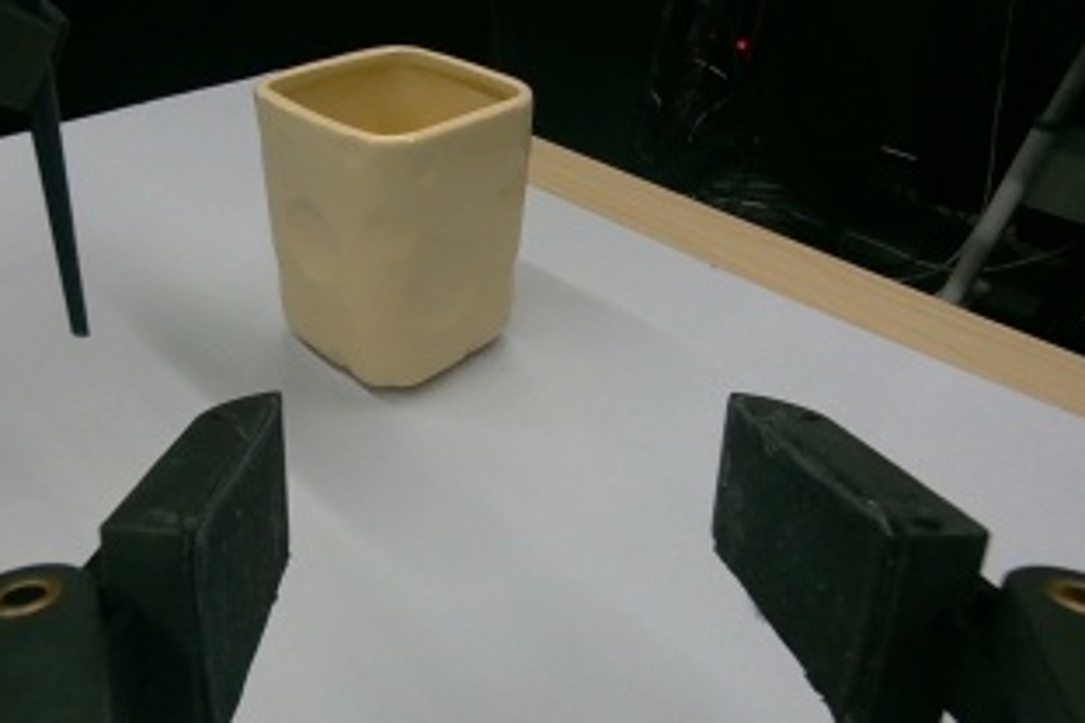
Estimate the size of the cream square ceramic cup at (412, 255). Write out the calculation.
Actual span ≈ 13.6 cm
Opposite edges: (386, 47), (428, 378)
Span in the image = √((428 - 386)² + (378 - 47)²) = 334 px
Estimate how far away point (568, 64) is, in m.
1.526
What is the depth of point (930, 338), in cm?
39.4
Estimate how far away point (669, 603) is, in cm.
24.0
